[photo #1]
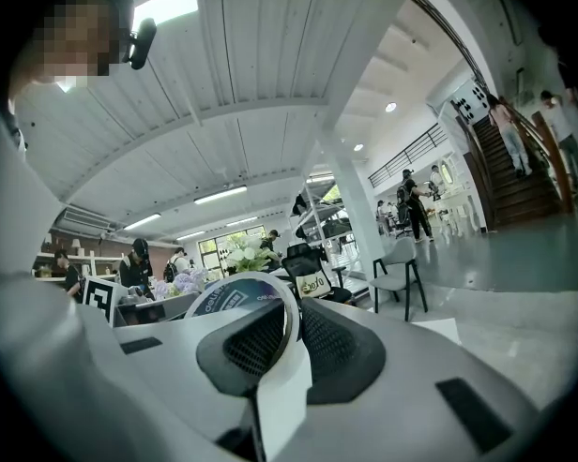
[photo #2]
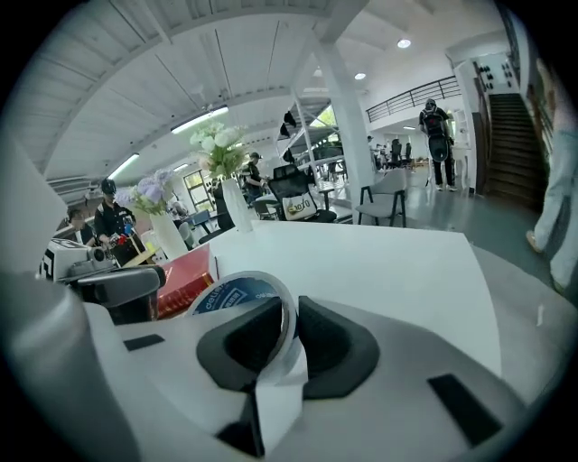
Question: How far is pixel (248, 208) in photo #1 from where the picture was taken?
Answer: 14.7 ft.

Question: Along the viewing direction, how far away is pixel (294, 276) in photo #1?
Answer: 5.6 ft.

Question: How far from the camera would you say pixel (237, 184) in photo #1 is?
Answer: 10.4 ft.

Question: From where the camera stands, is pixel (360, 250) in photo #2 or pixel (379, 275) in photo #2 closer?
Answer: Pixel (379, 275) in photo #2.

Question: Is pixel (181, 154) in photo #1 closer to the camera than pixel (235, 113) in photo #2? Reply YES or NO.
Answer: YES.

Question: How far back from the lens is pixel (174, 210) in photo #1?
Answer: 10.6 ft.

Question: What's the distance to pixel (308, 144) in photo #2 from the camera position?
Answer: 4.8 ft.

